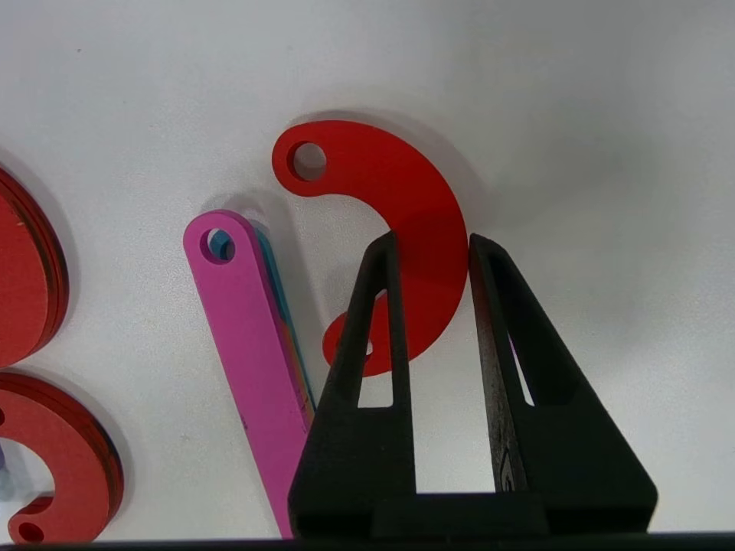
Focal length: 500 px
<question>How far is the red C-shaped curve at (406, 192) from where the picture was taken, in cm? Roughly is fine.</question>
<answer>about 12 centimeters</answer>
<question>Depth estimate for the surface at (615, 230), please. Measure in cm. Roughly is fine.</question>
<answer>about 12 centimeters</answer>
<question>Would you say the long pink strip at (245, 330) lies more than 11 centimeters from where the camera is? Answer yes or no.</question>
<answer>yes</answer>
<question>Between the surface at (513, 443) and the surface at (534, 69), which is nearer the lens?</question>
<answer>the surface at (513, 443)</answer>
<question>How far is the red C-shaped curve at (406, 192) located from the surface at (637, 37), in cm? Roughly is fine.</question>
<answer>about 6 centimeters</answer>
